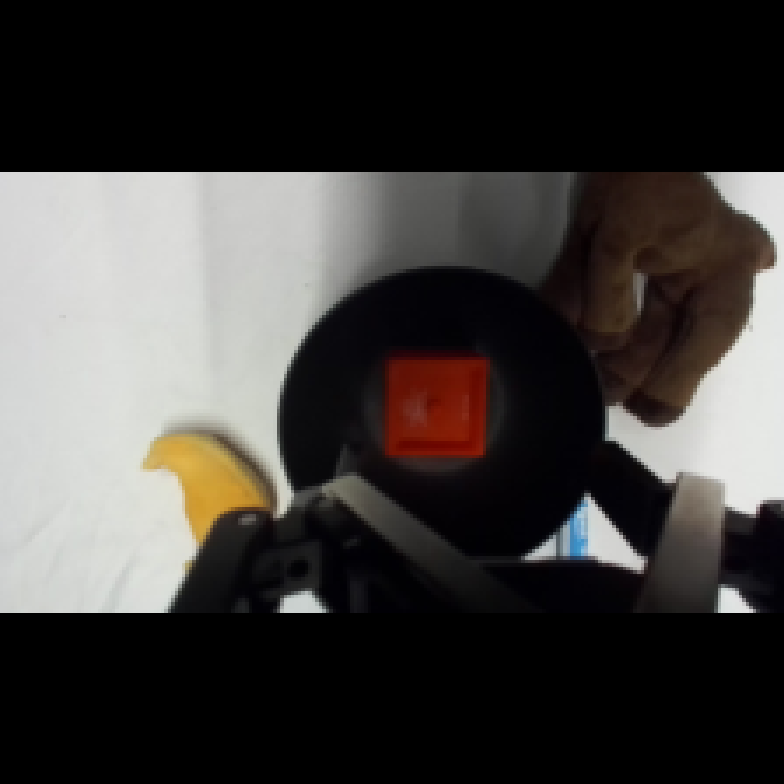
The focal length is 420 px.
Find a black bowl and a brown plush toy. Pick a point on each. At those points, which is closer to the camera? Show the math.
Black bowl: at (547, 418), depth ≈ 25.8 cm
Brown plush toy: at (701, 260), depth ≈ 22.4 cm
Comparison: 22.4 < 25.8
Answer: brown plush toy
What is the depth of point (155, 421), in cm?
28.7
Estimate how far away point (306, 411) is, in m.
0.24
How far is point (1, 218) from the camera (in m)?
0.26
